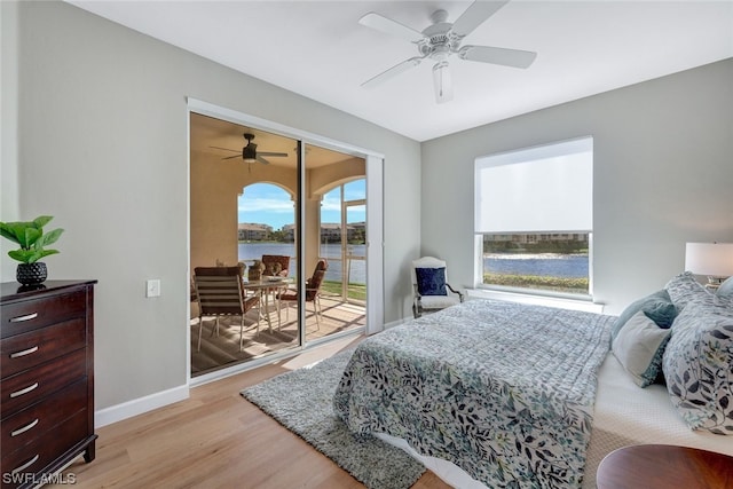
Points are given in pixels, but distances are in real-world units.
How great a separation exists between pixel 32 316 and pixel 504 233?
4.39 meters

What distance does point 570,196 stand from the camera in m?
3.58

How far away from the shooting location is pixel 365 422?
6.18 feet

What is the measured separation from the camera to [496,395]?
4.56 ft

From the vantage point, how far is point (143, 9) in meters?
2.07

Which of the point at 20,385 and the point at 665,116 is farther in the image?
the point at 665,116

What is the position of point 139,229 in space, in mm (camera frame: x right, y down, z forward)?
(-1714, -112, 2277)

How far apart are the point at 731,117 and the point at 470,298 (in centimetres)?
301

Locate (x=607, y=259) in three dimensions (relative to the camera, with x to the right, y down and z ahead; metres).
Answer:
(2.62, 0.16, 3.29)

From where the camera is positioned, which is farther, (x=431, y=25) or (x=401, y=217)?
(x=401, y=217)

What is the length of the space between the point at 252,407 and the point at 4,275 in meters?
1.74

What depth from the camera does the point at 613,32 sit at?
7.51 ft

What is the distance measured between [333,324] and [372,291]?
0.69 meters

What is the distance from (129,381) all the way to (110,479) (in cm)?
73

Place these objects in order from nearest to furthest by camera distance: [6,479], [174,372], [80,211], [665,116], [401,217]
[6,479]
[80,211]
[174,372]
[665,116]
[401,217]

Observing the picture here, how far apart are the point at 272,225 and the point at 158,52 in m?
1.73

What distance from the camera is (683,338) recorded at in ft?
4.17

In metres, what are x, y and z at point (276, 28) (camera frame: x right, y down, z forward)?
(-0.67, -1.61, 2.25)

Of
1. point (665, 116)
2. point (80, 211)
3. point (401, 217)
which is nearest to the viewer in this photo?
point (80, 211)

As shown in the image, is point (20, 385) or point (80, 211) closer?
point (20, 385)

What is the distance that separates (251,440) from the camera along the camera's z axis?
1.96 m

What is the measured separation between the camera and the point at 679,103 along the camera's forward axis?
286 centimetres

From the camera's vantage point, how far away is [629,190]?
3129 millimetres
